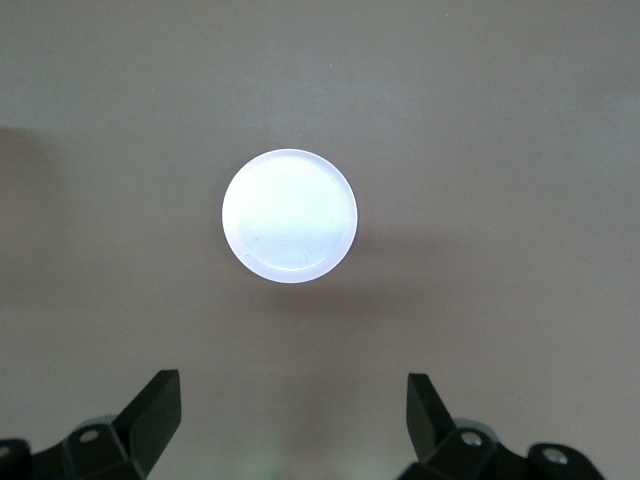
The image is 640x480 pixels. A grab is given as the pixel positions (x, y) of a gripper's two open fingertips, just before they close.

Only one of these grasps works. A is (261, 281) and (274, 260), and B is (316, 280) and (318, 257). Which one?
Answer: A

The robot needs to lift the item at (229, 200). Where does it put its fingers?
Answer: [[308, 174], [317, 150]]

